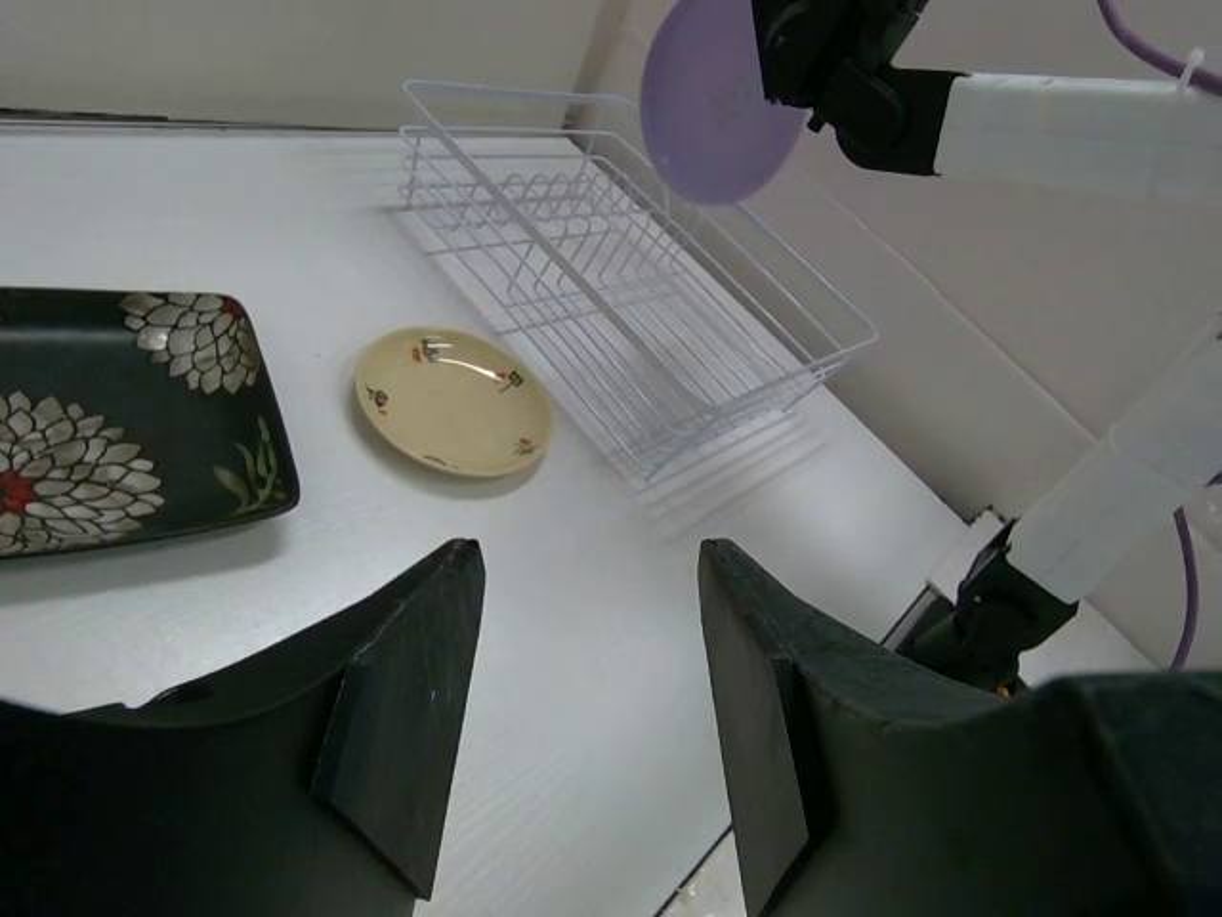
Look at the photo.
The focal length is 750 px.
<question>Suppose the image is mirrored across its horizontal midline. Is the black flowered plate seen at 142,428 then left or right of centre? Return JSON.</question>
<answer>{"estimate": "left"}</answer>
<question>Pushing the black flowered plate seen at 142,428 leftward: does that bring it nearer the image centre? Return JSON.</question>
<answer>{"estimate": "no"}</answer>
